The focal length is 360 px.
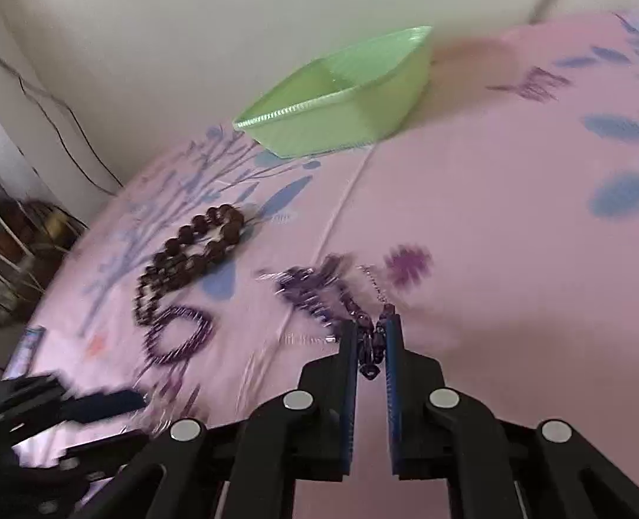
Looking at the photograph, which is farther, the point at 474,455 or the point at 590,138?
the point at 590,138

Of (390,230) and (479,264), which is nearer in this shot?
(479,264)

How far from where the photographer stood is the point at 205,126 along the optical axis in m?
0.575

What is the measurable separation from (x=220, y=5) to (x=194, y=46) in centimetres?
8.7

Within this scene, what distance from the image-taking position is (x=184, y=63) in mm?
480

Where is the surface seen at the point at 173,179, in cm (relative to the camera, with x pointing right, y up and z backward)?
(-22.1, 11.5, -50.2)

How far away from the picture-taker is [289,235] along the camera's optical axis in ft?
0.797

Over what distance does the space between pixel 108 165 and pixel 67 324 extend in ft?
1.688

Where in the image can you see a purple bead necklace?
[321, 296]

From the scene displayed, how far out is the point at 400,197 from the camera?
21.0 centimetres

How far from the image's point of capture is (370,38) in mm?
370

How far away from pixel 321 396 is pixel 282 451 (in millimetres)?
23

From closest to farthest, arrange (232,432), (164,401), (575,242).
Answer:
(232,432)
(575,242)
(164,401)

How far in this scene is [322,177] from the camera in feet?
0.899

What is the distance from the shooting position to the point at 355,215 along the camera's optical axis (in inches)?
8.68

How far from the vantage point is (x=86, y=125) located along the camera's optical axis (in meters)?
0.667

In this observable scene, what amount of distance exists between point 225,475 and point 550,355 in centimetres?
11.2

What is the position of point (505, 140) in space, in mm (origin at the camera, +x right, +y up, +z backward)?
(116, 75, -198)
